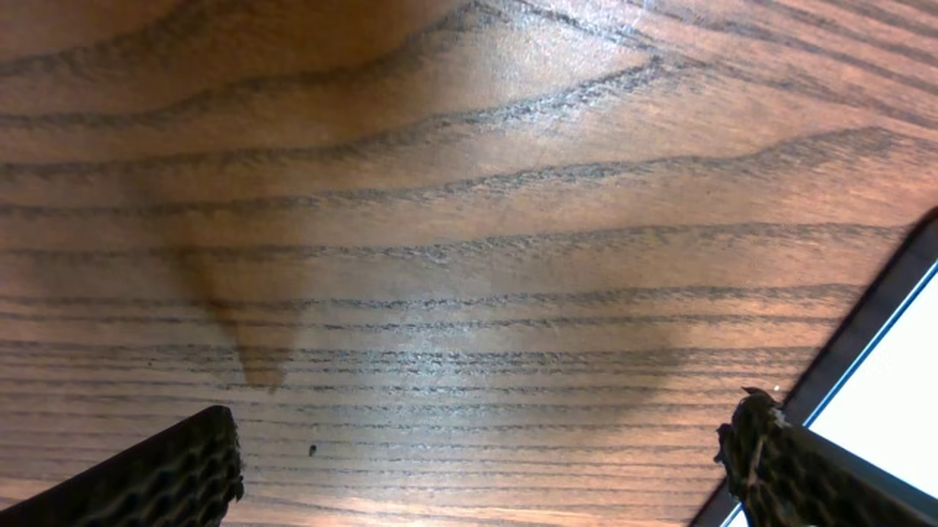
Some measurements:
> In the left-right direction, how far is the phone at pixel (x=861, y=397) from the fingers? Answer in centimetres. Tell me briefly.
Looks like 10.3cm right.
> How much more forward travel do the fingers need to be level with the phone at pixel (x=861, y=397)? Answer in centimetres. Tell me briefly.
Approximately 2.5cm.
